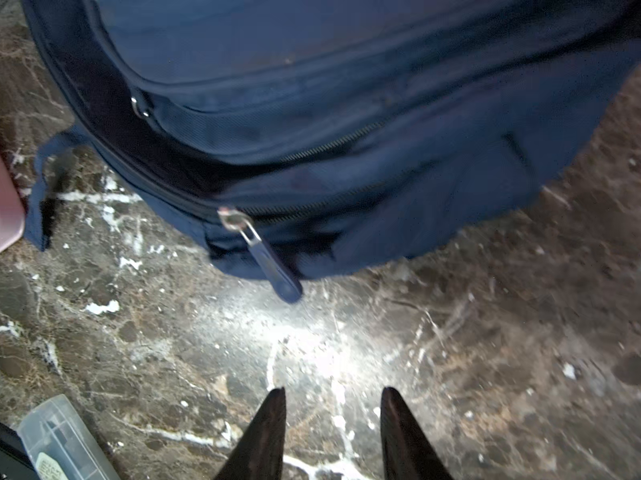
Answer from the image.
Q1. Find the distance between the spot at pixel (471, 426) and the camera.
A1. 162 millimeters

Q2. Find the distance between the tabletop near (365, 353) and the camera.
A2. 174 millimeters

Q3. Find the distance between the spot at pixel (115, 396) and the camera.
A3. 219 millimeters

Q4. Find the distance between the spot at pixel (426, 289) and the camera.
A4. 165 millimeters

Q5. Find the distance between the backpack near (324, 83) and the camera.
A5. 114 millimeters

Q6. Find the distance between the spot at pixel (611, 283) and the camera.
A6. 144 millimeters

